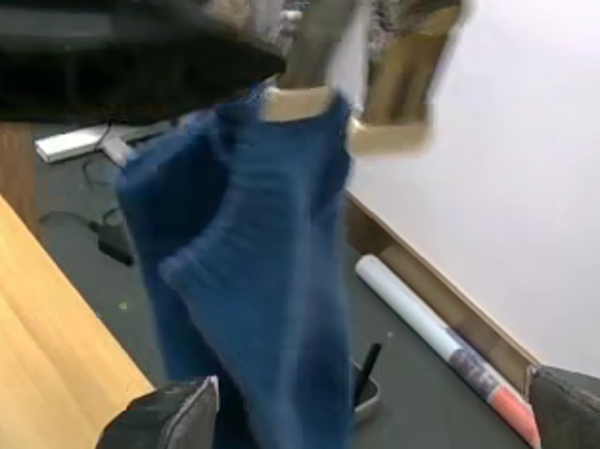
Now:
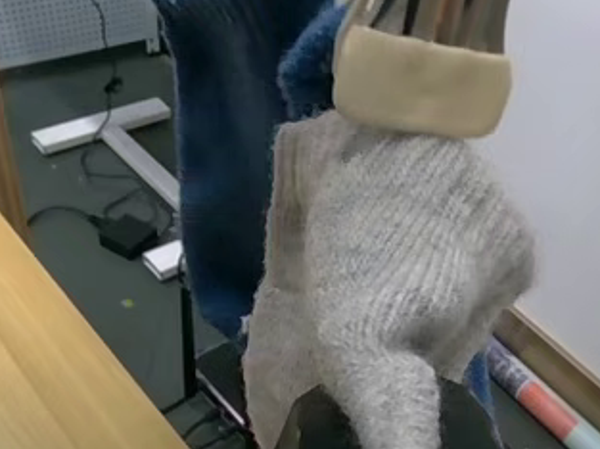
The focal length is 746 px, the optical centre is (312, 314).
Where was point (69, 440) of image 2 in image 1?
[86, 411]
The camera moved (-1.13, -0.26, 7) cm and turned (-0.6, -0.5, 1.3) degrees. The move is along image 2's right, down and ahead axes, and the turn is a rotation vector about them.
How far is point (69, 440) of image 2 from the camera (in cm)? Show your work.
Same point in image 1: (86, 411)
Lens distortion: small
With the camera's turn undone = (86, 411) rotated by (0.6, 0.5, -1.3) degrees = (96, 408)
Shift in y = 408 - 440 = -32 px
Pixels from centre = 408 - 314 = 94 px
Depth = (focal length · move down - pixels from centre · move ahead) / shift = (746 · (-0.26) - 94 · 7) / (-32) = (-193.96 - 658) / (-32) = -851.96 / (-32) = 26.6 cm
